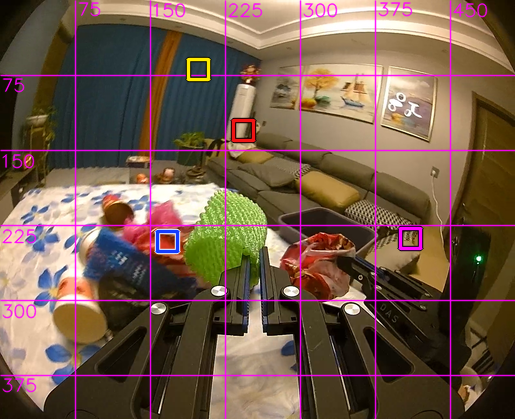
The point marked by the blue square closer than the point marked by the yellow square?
yes
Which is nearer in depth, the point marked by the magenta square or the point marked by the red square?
point marked by the magenta square
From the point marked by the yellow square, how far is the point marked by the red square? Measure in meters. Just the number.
1.38
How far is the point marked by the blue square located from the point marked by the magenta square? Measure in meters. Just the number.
1.11
